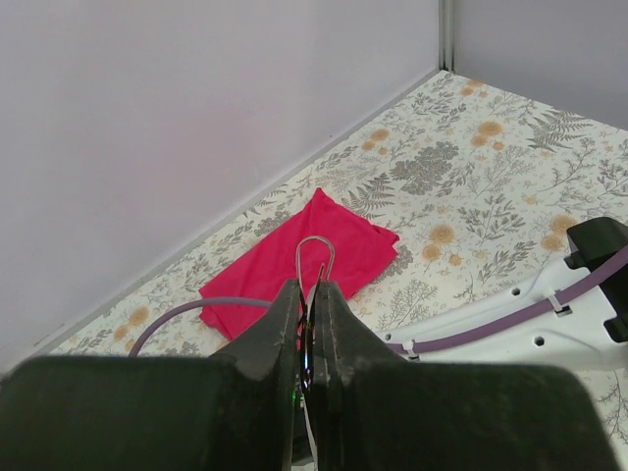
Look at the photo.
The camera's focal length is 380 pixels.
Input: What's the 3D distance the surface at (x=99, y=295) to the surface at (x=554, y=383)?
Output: approx. 84.3 cm
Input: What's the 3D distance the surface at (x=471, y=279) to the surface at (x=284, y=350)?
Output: approx. 55.0 cm
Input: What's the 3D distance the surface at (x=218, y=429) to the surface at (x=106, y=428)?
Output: approx. 0.9 cm
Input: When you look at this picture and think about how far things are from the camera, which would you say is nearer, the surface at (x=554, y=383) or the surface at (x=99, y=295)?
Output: the surface at (x=554, y=383)
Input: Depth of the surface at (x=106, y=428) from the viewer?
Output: approx. 3.0 cm
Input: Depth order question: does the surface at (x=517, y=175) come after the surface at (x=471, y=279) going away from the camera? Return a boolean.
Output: true
